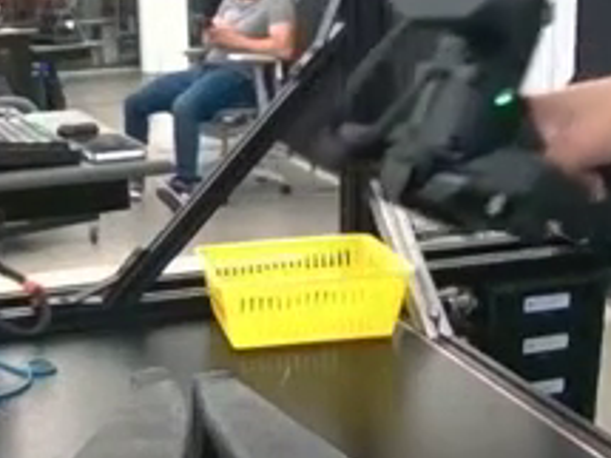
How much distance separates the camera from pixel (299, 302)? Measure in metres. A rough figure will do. I'd estimate 0.72 m.
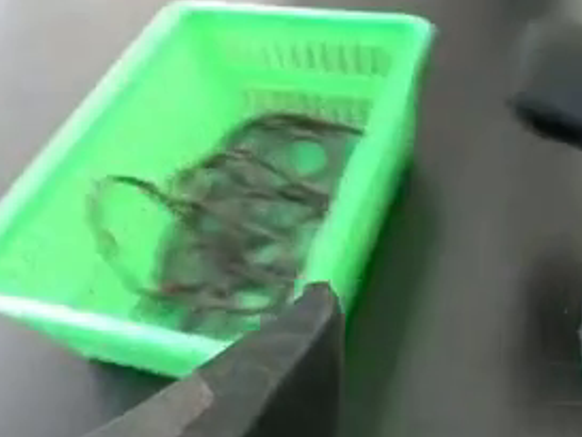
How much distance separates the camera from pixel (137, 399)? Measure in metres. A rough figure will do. I'd estimate 0.24 m.
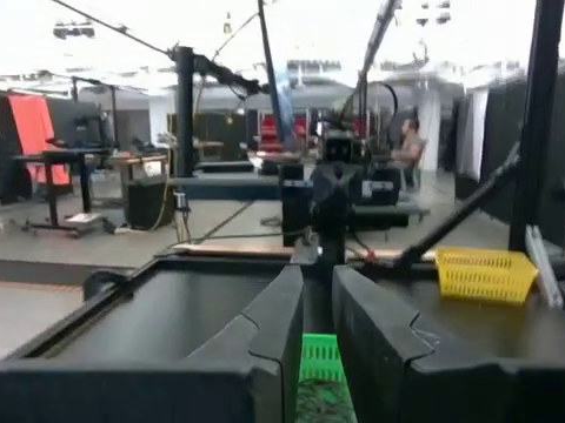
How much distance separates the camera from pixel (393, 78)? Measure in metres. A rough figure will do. I'd estimate 4.16 m.
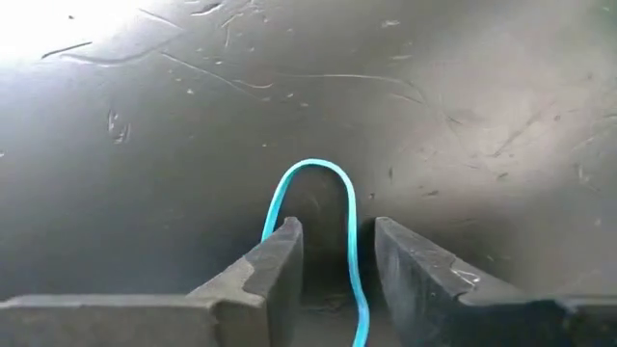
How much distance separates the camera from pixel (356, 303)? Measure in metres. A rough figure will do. I'd estimate 0.11 m.
